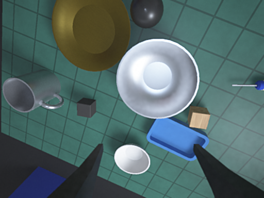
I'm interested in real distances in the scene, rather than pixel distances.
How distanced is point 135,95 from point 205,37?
18.3 centimetres

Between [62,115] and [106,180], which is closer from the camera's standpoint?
[62,115]

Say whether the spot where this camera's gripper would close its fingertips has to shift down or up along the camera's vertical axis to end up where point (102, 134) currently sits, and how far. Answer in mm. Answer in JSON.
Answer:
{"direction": "down", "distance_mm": 62}

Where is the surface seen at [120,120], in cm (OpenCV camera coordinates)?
(-3.1, 5.8, 42.5)

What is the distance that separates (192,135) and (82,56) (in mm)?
323

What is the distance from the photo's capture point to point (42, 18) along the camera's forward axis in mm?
366

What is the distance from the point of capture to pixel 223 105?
35.8 centimetres

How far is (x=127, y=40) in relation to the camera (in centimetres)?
32.7

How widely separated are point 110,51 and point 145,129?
212 millimetres

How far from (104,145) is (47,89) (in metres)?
0.213

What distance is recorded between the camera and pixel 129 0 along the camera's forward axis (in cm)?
31.9

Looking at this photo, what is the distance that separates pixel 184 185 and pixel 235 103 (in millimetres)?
273

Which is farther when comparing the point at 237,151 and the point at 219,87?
the point at 237,151

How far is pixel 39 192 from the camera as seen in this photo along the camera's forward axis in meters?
1.369

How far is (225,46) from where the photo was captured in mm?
315

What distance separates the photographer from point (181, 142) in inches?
16.11

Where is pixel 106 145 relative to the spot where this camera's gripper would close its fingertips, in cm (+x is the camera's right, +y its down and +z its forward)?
(-8.4, 9.6, 33.9)

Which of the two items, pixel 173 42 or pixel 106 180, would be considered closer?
pixel 173 42

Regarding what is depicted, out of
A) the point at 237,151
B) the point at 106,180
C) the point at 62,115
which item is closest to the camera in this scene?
the point at 237,151

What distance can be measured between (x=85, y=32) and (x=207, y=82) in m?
0.287

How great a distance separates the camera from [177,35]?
1.065ft

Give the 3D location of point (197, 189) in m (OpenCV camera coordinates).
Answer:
(0.186, 0.255, 0.457)

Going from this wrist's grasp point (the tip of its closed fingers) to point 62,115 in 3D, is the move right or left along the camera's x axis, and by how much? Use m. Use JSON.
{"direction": "left", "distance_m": 0.210}

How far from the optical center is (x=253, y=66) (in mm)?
318

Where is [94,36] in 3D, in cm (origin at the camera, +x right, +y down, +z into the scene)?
(-8.2, -13.6, 35.4)

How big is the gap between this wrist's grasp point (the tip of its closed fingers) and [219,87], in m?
0.289

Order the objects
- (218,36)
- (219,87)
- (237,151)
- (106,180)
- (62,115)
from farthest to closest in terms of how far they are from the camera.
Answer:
1. (106,180)
2. (62,115)
3. (237,151)
4. (219,87)
5. (218,36)
